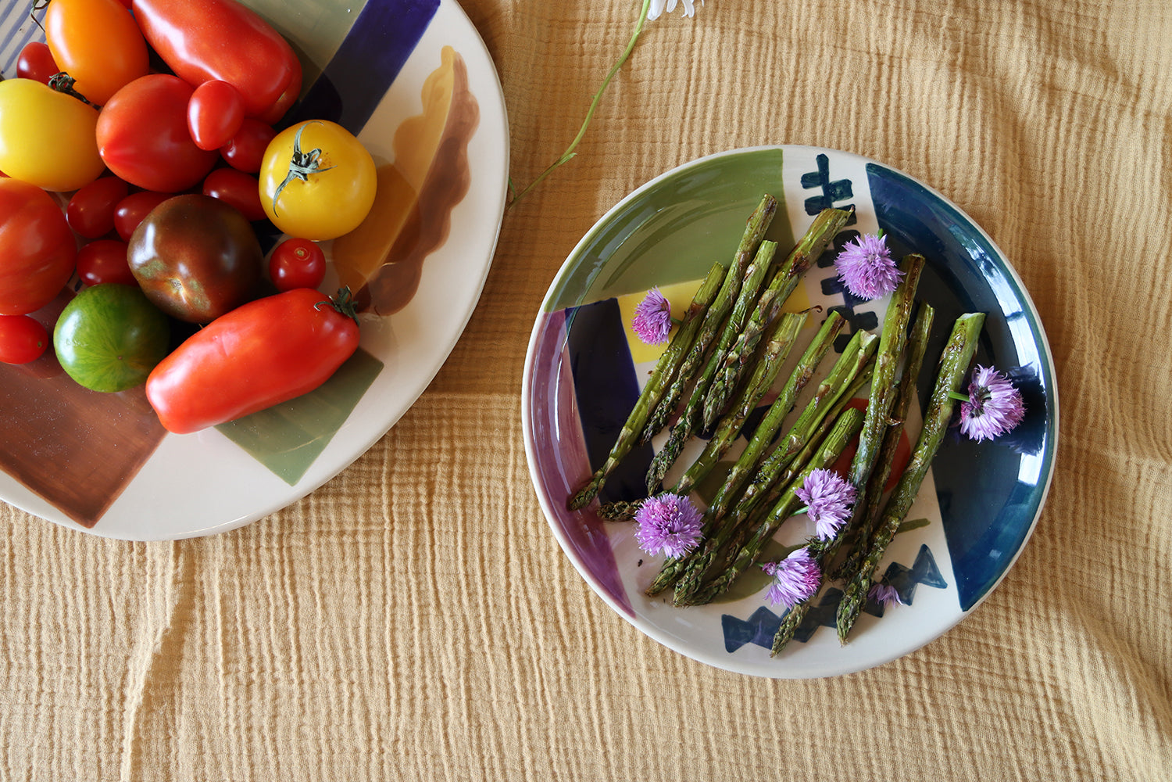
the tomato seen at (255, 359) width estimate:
1.5 in
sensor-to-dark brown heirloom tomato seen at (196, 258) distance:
12.7 in
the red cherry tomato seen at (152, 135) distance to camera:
13.1 in
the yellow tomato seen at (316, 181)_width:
1.8 in
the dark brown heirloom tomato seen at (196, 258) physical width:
2.1 in
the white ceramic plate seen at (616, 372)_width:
8.7 in
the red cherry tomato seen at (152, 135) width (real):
1.8 in
